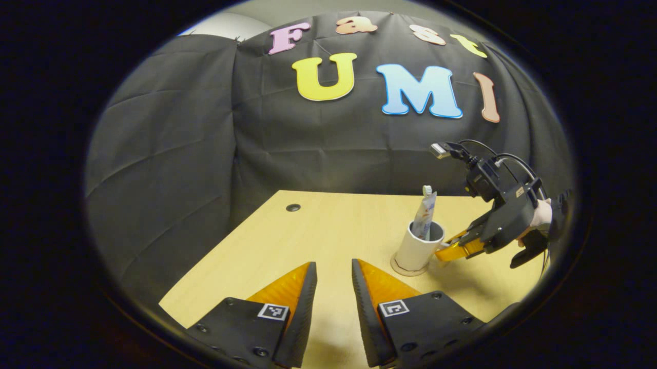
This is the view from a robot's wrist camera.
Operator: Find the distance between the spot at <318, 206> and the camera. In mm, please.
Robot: The depth is 649 mm.
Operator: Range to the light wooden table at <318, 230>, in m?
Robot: That's 0.497 m.
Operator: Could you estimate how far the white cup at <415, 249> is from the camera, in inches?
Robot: It's 11.0 in away.
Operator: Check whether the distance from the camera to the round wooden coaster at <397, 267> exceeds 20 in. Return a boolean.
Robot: False
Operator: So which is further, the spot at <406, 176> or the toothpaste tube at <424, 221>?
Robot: It would be the spot at <406, 176>.
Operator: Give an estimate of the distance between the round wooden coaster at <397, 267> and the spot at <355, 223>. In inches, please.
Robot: Estimated: 8.8 in.
